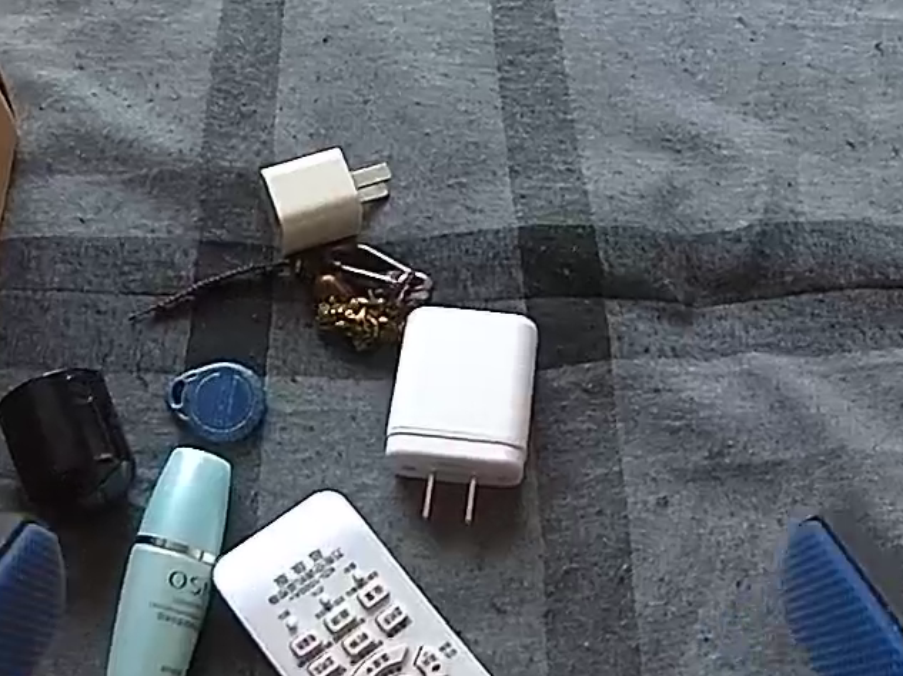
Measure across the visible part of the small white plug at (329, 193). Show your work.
Actual span ≈ 3.3 cm
Edge pixels: (317, 151), (343, 243)
Apparent span = √((343 − 317)² + (243 − 151)²) = 96 px
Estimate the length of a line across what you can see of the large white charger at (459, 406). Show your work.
Actual span ≈ 5.4 cm
Edge pixels: (454, 482), (467, 309)
Apparent span = √((467 − 454)² + (482 − 309)²) = 173 px
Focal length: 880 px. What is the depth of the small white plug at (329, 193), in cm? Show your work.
Distance from the camera = focal length × actual span ÷ apparent span = 880 × 3.3 ÷ 96 = 30.2 cm
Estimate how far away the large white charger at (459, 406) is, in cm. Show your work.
Distance from the camera = focal length × actual span ÷ apparent span = 880 × 5.4 ÷ 173 = 27.5 cm
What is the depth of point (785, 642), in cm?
23.8
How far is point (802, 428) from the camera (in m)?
0.269
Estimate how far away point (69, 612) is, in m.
0.241
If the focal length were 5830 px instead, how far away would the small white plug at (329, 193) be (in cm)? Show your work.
Distance from the camera = focal length × actual span ÷ apparent span = 5830 × 3.3 ÷ 96 = 200.4 cm
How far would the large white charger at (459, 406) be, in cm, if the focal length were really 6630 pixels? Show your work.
Distance from the camera = focal length × actual span ÷ apparent span = 6630 × 5.4 ÷ 173 = 206.9 cm
